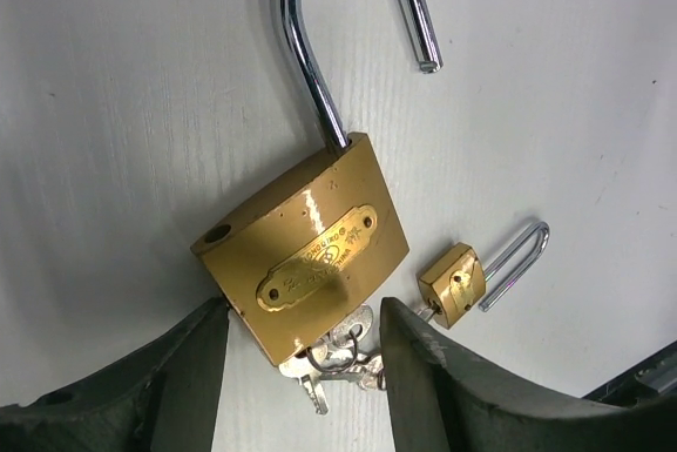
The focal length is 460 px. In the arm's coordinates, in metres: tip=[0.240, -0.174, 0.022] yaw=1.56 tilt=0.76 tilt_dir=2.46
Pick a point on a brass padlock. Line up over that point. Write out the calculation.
Brass padlock: pixel (454, 283)
Where the gripper would land: (301, 307)
Error right in the picture ~ 0.075 m
Error up in the picture ~ -0.009 m, after correcting for the viewing angle (in raw pixels, the point is above the landing spot)
Picture right, in the arm's axes = (cos(yaw), sin(yaw)) = (cos(1.56), sin(1.56)) = (0.011, 1.000)
Picture up, in the arm's axes = (-sin(yaw), cos(yaw)) = (-1.000, 0.011)
Move = error right * picture right + error up * picture up = 0.075 * (0.011, 1.000) + (-0.009) * (-1.000, 0.011) = (0.010, 0.075) m
New position = tip + move = (0.240, -0.174) + (0.010, 0.075) = (0.250, -0.099) m
Length of the move = sqrt(0.010**2 + 0.075**2) = 0.076 m
Lined up to begin with (within 0.02 m)? 0.076 >= 0.02, so no
